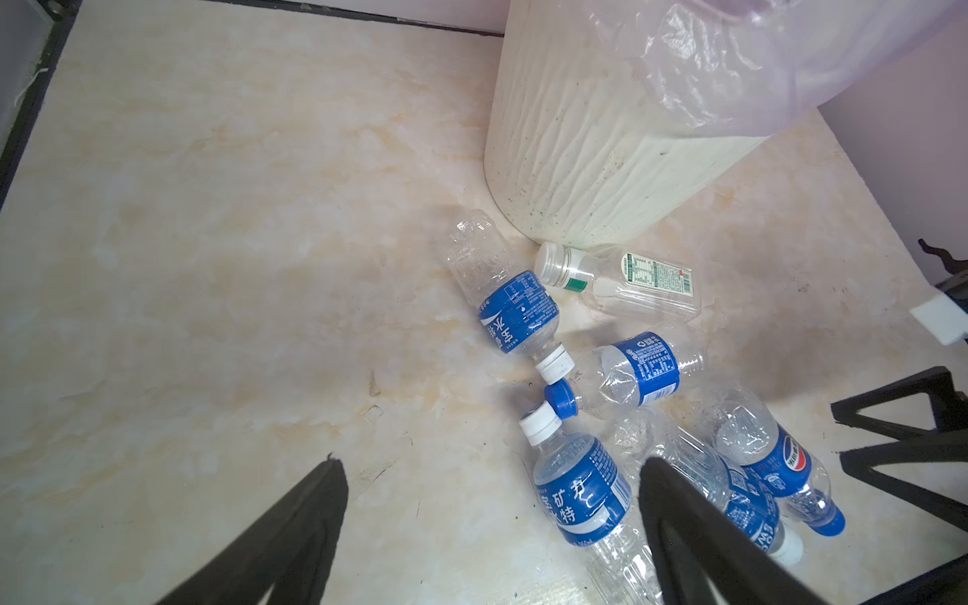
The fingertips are 211 mm off the floor.
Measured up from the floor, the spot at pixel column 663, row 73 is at 219 mm.
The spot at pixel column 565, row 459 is 51 mm above the floor.
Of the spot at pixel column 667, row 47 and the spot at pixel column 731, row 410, the spot at pixel column 667, row 47 is higher.
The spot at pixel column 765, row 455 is 54 mm above the floor.
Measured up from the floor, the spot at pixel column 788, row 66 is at 239 mm.
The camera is 315 mm above the floor.
